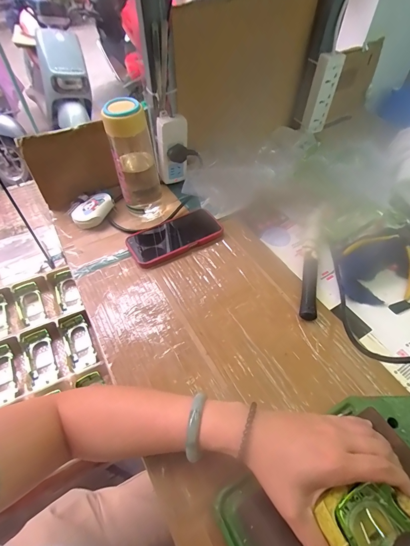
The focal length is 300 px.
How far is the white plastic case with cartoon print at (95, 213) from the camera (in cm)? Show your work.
Edges: (75, 224), (112, 199)
Physical span ~ 8.6 cm
Apparent span = sqrt((112 - 75)**2 + (224 - 199)**2) = 45 px
Depth = focal length * physical span / apparent span = 300 * 8.6 / 45 = 57.3 cm
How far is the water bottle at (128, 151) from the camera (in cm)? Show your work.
Edges: (119, 97), (146, 220)
Physical span ~ 22.2 cm
Apparent span = sqrt((146 - 119)**2 + (220 - 97)**2) = 126 px
Depth = focal length * physical span / apparent span = 300 * 22.2 / 126 = 52.9 cm
